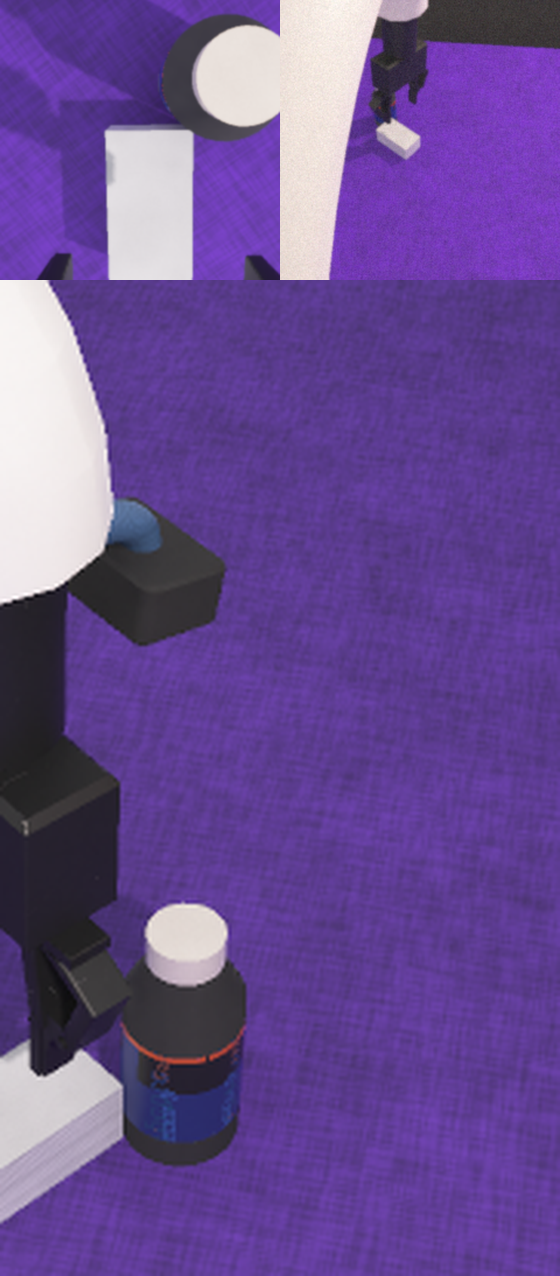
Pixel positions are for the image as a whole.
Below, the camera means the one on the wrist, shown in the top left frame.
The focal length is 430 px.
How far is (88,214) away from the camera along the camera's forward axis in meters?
0.251

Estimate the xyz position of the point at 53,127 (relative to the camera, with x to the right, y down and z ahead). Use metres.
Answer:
(-0.050, -0.007, 0.245)

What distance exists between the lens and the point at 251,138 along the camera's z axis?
24.4 cm

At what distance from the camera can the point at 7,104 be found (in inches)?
9.61

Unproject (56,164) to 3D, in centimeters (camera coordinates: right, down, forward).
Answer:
(-4.8, 1.4, 24.8)

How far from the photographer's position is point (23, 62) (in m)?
0.241

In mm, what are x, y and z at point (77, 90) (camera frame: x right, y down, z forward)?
(-35, -28, 242)

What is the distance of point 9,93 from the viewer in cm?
24.3

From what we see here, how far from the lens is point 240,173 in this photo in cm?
24.6

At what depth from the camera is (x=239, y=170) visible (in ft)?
0.808

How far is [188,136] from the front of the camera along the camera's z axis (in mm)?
212

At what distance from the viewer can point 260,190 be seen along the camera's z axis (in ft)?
0.812
